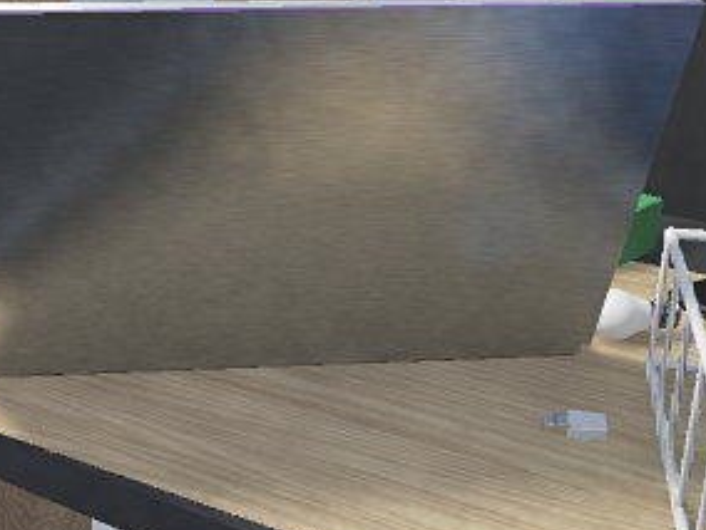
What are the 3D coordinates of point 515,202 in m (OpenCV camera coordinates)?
(0.080, -0.031, 0.589)

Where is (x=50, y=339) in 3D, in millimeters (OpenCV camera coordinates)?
(-159, 40, 594)

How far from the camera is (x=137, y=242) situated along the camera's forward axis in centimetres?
56.2

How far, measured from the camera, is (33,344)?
0.594m

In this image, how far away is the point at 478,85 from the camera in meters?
0.539

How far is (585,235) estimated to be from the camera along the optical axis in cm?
61.2

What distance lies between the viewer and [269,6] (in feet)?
1.618

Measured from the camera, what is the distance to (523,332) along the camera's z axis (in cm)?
65.2

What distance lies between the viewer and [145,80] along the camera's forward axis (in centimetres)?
50.3

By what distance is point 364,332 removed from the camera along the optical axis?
0.630 meters

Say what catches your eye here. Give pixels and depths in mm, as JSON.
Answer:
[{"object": "plug", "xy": [577, 424], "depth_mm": 583}, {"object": "bulb", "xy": [630, 314], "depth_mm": 677}]
